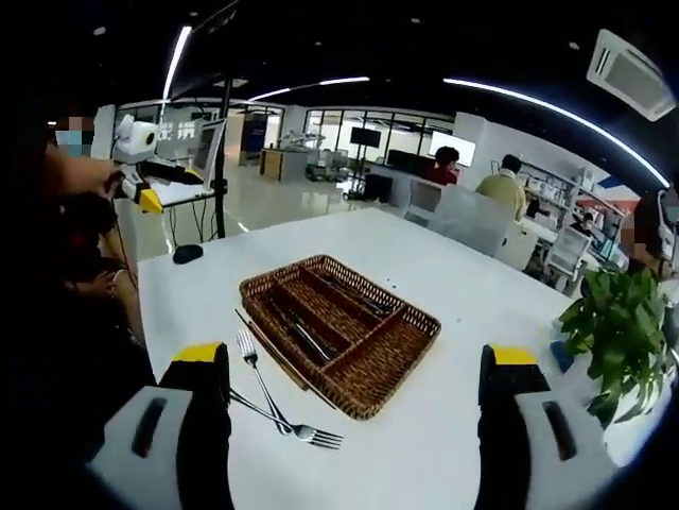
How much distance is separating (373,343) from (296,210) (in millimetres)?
3385

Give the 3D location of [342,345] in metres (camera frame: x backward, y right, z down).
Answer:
(-0.368, -0.017, 0.172)

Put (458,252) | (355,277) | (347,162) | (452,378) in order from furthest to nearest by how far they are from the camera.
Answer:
(347,162), (458,252), (355,277), (452,378)

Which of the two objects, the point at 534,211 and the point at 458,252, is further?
the point at 534,211

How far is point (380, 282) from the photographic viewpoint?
2.107ft

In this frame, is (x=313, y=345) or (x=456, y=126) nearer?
(x=313, y=345)

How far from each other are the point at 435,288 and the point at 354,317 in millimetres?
329

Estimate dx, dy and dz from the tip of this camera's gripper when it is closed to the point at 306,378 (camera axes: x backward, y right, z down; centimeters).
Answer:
(-18.8, -8.6, 15.7)

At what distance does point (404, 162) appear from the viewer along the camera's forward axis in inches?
186.70

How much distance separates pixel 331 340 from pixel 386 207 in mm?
4208

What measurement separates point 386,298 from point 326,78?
5.39m

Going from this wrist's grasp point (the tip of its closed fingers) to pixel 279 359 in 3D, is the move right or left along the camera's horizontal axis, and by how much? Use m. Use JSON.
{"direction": "left", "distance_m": 0.136}

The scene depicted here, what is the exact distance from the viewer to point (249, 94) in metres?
4.87

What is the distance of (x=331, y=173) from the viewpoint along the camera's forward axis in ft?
18.67

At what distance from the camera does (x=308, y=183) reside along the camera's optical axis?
5.40 m

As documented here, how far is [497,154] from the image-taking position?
391.9 centimetres

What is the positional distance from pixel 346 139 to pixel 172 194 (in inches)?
234.05

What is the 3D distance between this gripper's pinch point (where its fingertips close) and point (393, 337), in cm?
33.6

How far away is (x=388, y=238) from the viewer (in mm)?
962

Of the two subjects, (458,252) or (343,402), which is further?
(458,252)

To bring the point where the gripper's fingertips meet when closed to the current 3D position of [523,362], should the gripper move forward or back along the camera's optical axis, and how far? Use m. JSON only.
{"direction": "back", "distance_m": 0.061}

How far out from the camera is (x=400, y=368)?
362 mm

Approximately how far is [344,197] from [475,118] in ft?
12.12

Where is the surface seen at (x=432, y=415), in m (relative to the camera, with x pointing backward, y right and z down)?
(-0.278, 0.134, 0.279)

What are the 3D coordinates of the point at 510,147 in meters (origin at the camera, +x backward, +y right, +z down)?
(-3.667, 3.511, -2.228)

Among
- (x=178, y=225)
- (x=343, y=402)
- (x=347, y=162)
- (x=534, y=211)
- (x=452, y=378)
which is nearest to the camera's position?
(x=343, y=402)

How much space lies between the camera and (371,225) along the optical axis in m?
1.06
